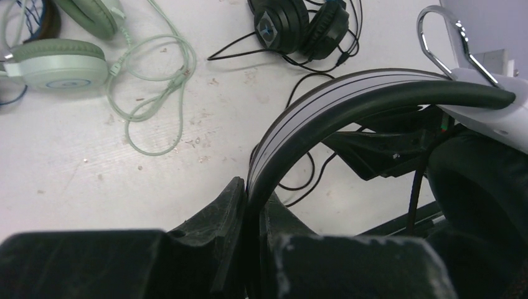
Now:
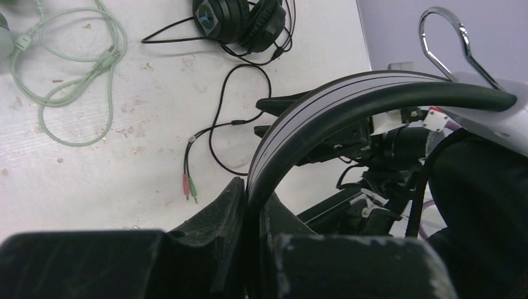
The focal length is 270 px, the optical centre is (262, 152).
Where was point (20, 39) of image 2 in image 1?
[113, 67]
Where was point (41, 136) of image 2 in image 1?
[126, 146]
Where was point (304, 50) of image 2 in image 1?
[373, 53]
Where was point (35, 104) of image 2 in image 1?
[123, 120]
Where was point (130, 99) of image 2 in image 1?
[198, 113]
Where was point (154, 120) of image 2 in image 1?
[219, 131]
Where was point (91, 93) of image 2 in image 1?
[165, 108]
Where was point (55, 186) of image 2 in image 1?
[136, 190]
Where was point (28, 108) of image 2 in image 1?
[118, 123]
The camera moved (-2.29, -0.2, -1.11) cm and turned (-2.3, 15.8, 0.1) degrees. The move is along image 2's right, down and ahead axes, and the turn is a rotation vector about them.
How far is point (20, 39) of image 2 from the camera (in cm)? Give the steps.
Same point in image 1: (113, 67)
Lens distortion: small
Corrected for the turn = (113, 67) rotated by (2.3, -15.8, -0.1) degrees = (-9, 34)
Disparity in x = -9 - 20 = -29 px
Pixels from centre = -9 - 262 = -271 px
Depth = (focal length * move right - pixels from centre * move ahead) / disparity = (270 * (-2.29) - (-271) * (-1.11)) / (-29) = (-618.3 - 300.81) / (-29) = -919.11 / (-29) = 31.7 cm
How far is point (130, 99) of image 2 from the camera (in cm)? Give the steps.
Same point in image 1: (198, 113)
Lens distortion: small
Corrected for the turn = (198, 113) rotated by (2.3, -15.8, -0.1) degrees = (111, 97)
Disparity in x = 111 - 130 = -19 px
Pixels from centre = 111 - 262 = -151 px
Depth = (focal length * move right - pixels from centre * move ahead) / disparity = (270 * (-2.29) - (-151) * (-1.11)) / (-19) = (-618.3 - 167.61) / (-19) = -785.91 / (-19) = 41.4 cm
